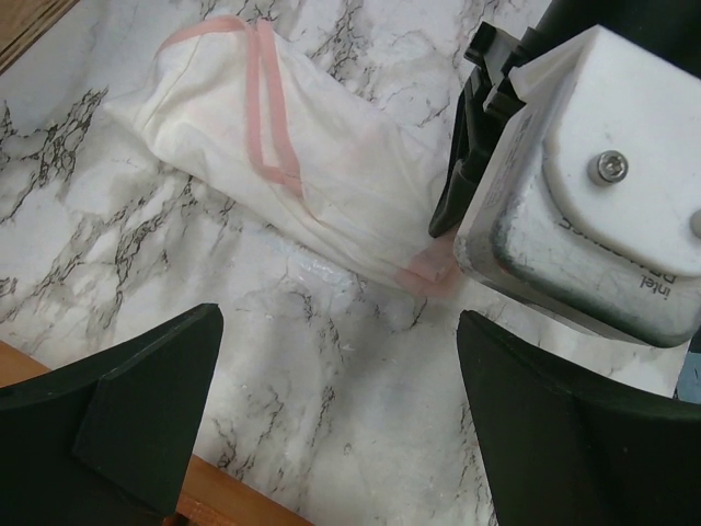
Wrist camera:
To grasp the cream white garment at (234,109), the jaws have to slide left.
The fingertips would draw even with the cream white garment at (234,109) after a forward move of 149 mm.
